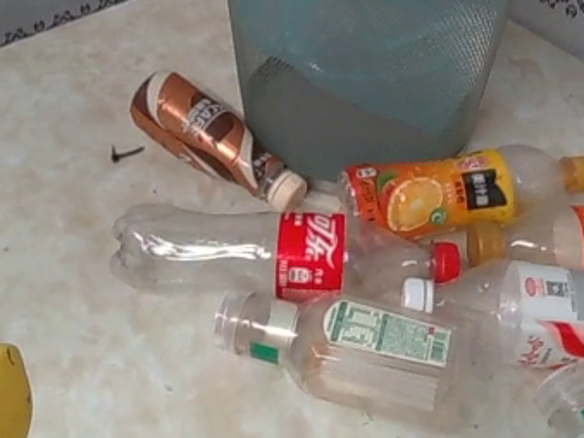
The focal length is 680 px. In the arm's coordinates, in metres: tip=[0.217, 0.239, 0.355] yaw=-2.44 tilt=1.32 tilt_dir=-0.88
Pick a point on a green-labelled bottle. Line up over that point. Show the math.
Green-labelled bottle: at (364, 344)
Spot straight below the gripper: below the image
Error right in the image ≈ 0.036 m
Error up in the image ≈ 0.175 m
Image right, in the arm's axes = (cos(yaw), sin(yaw)) = (cos(-2.44), sin(-2.44)) = (-0.764, -0.645)
Image up, in the arm's axes = (-sin(yaw), cos(yaw)) = (0.645, -0.764)
Move = error right × image right + error up × image up = 0.036 × (-0.764, -0.645) + 0.175 × (0.645, -0.764) = (0.085, -0.157) m
Target = tip + move = (0.217, 0.239) + (0.085, -0.157) = (0.302, 0.082) m
Distance to move = √(0.085² + (-0.157)²) = 0.179 m
Already lined up (within 0.02 m)? 0.179 ≥ 0.02, so no
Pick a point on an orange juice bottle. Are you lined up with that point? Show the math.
Orange juice bottle: at (450, 193)
Spot straight below the gripper: below the image
Error right in the image ≈ 0.108 m
Error up in the image ≈ 0.301 m
Image right, in the arm's axes = (cos(yaw), sin(yaw)) = (cos(-2.44), sin(-2.44)) = (-0.764, -0.645)
Image up, in the arm's axes = (-sin(yaw), cos(yaw)) = (0.645, -0.764)
Move = error right × image right + error up × image up = 0.108 × (-0.764, -0.645) + 0.301 × (0.645, -0.764) = (0.112, -0.300) m
Target = tip + move = (0.217, 0.239) + (0.112, -0.300) = (0.329, -0.061) m
Distance to move = √(0.112² + (-0.300)²) = 0.320 m
Lined up (within 0.02 m)? 0.320 ≥ 0.02, so no
